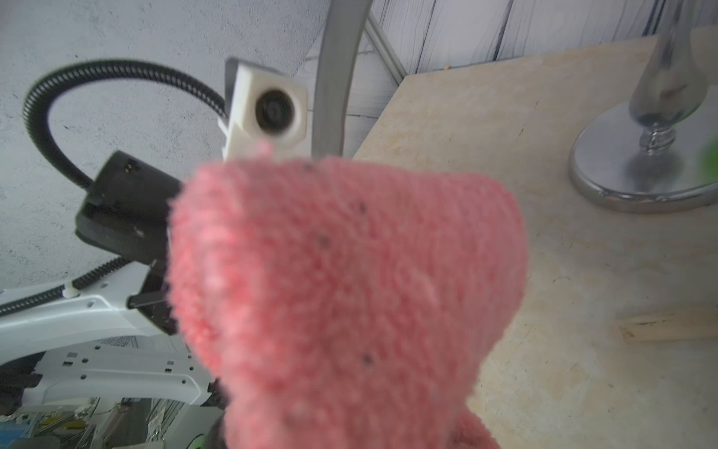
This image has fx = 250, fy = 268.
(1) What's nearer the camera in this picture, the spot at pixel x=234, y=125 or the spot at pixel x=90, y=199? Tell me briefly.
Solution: Closer: the spot at pixel x=234, y=125
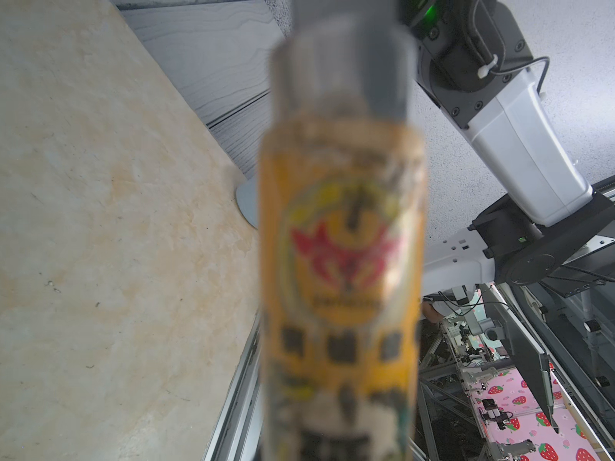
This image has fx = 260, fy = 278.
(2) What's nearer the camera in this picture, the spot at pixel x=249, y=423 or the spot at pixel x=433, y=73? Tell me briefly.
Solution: Closer: the spot at pixel x=433, y=73
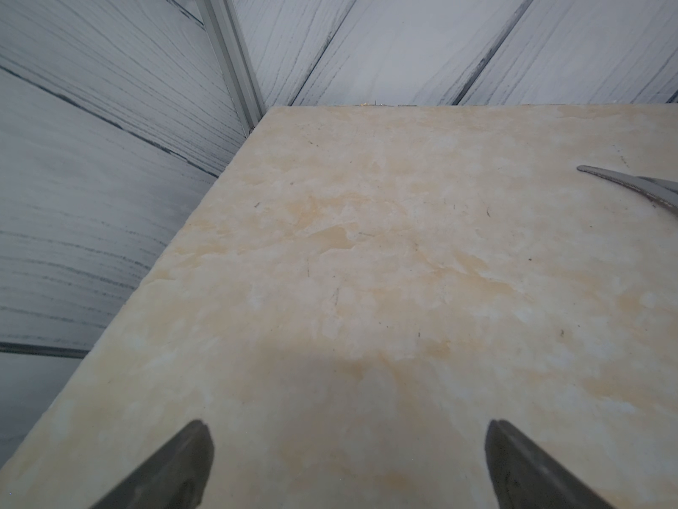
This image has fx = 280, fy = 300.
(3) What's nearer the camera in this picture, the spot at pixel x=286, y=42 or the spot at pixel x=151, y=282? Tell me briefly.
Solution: Closer: the spot at pixel x=151, y=282
